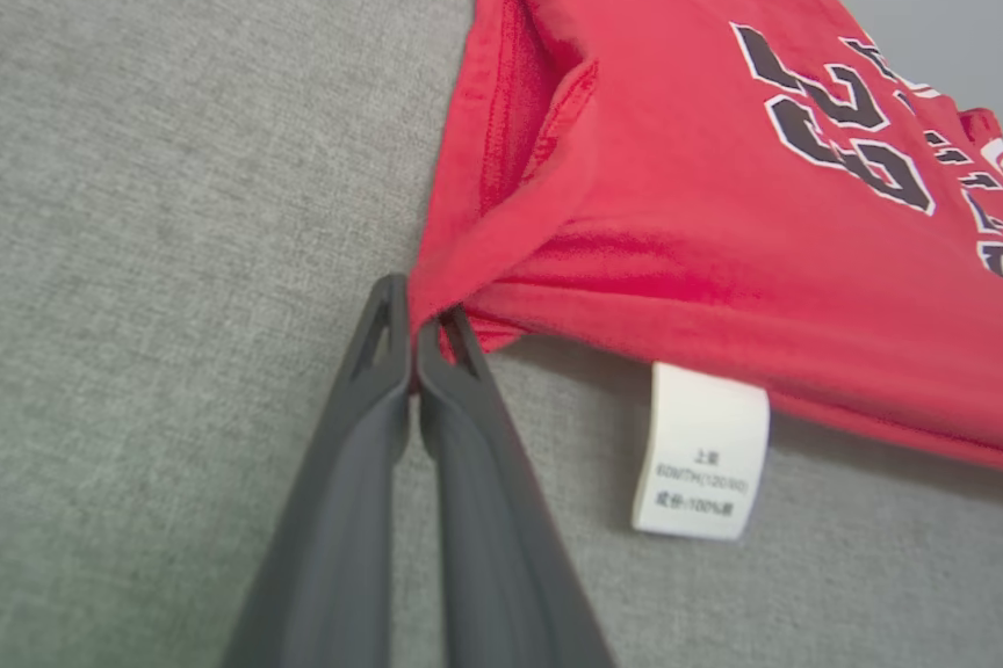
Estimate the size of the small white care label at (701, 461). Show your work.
Physical size ~ 3.2 cm
Edges: (691, 537), (713, 377)
Size in the image = sqrt((713 - 691)**2 + (537 - 377)**2) = 162 px
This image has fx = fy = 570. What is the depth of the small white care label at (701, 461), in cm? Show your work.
Distance = focal length * physical size / size in the image = 570 * 3.2 / 162 = 11.3 cm
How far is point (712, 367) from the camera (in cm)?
12.1
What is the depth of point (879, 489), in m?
0.15
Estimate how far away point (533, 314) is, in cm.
12.1
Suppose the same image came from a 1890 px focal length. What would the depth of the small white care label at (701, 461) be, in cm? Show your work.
Distance = focal length * physical size / size in the image = 1890 * 3.2 / 162 = 37.3 cm
